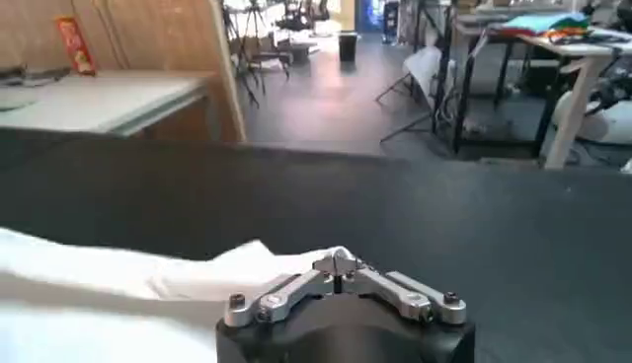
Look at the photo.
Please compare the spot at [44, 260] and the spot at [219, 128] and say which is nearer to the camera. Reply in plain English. Going with the spot at [44, 260].
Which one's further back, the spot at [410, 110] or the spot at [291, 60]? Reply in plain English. The spot at [291, 60], by depth.
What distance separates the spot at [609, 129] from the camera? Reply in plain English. Somewhere near 2.13 meters.
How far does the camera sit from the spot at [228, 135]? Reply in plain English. I'd say 1.20 meters.
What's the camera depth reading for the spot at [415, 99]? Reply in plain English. The camera is 3.43 meters from the spot at [415, 99].
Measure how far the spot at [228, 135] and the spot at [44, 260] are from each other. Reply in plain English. Just about 0.92 meters.
